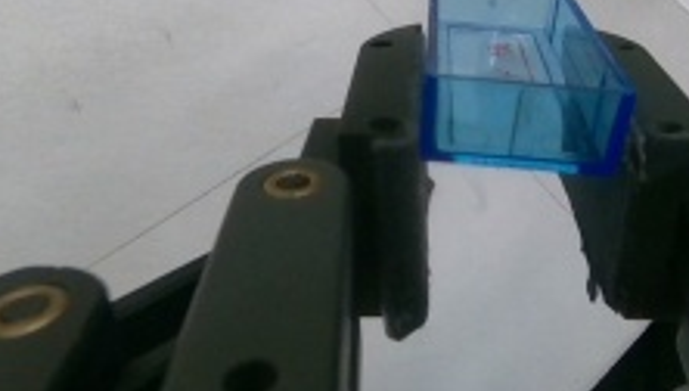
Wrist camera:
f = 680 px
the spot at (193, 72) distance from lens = 20.6 cm.
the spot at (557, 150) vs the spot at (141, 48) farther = The spot at (141, 48).
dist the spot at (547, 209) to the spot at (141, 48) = 13.1 cm.
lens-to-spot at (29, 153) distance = 19.1 cm.
